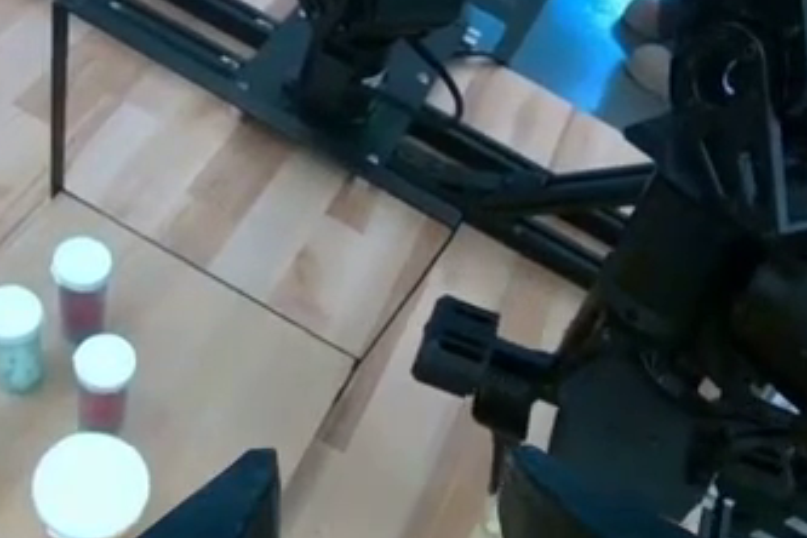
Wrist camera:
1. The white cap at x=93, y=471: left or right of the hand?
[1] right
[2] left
2
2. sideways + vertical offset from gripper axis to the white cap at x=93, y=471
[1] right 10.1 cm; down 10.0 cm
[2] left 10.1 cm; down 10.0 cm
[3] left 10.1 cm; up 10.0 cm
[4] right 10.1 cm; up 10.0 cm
2
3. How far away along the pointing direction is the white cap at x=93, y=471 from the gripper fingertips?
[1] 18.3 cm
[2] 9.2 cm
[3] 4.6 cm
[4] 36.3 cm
1
